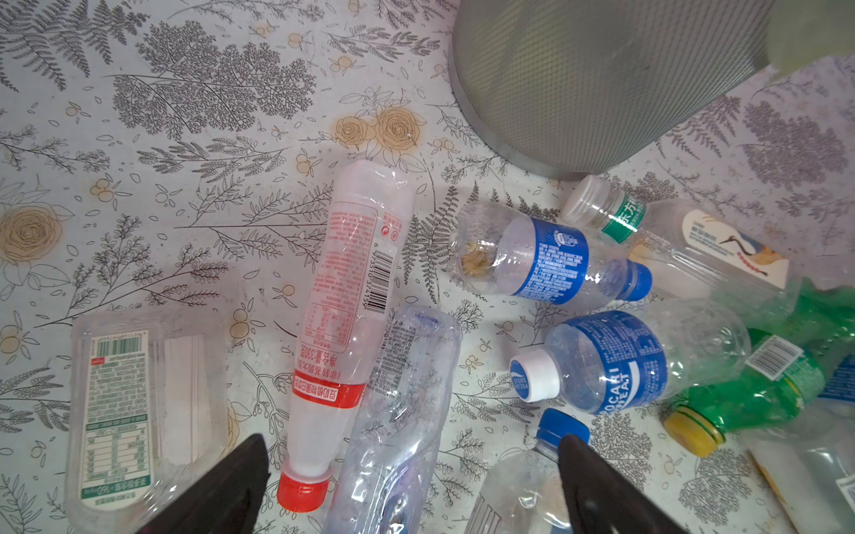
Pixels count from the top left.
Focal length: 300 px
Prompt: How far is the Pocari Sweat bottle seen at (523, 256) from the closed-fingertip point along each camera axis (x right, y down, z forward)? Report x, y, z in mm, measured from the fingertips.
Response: (72, -65, 104)

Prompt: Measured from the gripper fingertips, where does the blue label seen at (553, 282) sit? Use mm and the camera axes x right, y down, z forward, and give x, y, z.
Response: (96, -49, 113)

